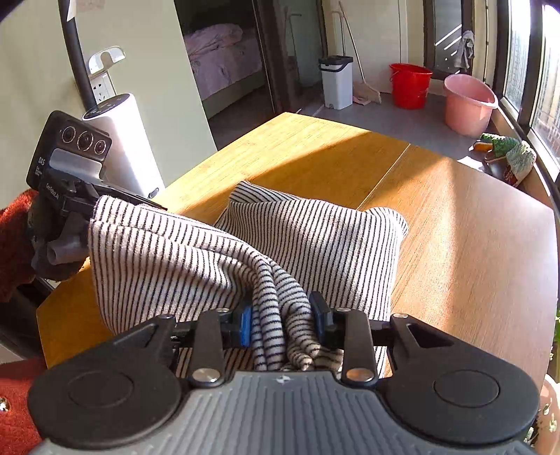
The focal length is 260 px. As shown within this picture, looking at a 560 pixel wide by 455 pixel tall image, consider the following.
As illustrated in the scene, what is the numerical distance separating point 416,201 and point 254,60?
2.22 metres

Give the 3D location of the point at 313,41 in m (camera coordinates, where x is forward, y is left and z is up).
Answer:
(1.738, -0.246, 1.665)

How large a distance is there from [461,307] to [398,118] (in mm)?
1781

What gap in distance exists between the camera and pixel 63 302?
0.26 m

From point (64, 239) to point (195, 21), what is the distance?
185.4cm

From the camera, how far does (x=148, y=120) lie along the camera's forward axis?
66.4 cm

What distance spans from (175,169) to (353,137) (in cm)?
65.2

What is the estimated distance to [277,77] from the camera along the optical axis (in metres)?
1.38

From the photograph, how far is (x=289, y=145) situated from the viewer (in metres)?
0.40

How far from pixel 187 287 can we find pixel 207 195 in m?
0.23

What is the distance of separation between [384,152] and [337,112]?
158.2 cm

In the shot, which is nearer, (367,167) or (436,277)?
(436,277)

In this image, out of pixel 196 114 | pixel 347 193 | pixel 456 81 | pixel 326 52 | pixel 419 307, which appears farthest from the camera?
pixel 326 52

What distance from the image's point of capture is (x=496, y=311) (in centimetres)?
17.8

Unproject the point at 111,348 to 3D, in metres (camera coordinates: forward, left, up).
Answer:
(0.061, 0.051, -0.033)

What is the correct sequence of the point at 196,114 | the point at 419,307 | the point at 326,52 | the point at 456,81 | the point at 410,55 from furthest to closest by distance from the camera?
the point at 326,52 → the point at 410,55 → the point at 456,81 → the point at 196,114 → the point at 419,307

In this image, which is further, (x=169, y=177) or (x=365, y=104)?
(x=365, y=104)

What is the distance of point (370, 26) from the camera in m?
1.49

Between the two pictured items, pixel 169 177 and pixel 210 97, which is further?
pixel 210 97

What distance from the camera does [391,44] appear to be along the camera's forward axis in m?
1.57

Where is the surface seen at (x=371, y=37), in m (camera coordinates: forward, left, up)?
(1.565, -0.705, 1.628)

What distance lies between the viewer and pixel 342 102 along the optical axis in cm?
171.2

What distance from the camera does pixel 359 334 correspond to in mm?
78
